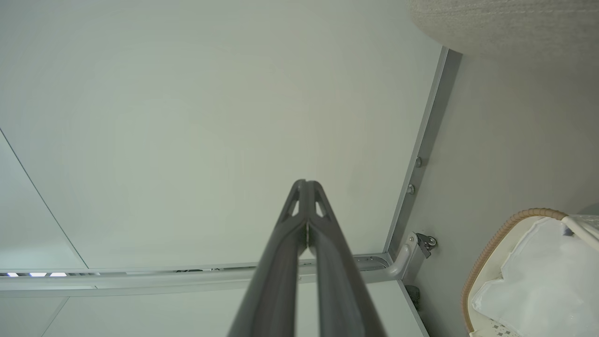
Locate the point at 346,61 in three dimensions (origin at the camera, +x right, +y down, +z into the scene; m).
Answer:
(0.113, -0.261, 0.556)

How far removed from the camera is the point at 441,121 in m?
0.68

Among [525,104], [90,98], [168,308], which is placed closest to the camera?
[525,104]

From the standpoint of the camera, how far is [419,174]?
2.611 feet

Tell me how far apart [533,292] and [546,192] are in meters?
0.18

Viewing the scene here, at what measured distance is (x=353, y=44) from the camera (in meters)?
0.54

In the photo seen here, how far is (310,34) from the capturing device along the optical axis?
52.3cm

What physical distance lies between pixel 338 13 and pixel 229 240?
0.76m

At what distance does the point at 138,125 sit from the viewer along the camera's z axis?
576 millimetres

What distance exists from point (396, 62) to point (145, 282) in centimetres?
103.3

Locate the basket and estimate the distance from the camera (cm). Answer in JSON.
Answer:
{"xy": [500, 238], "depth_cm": 35.1}

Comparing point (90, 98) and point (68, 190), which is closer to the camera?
point (90, 98)

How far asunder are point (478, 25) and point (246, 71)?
469mm

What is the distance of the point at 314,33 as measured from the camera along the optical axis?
1.714 ft

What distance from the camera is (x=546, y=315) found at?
1.143 feet

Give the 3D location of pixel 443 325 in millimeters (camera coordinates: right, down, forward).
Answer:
(437, 478, 674)

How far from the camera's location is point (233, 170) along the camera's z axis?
0.67 meters

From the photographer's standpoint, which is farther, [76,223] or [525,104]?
[76,223]
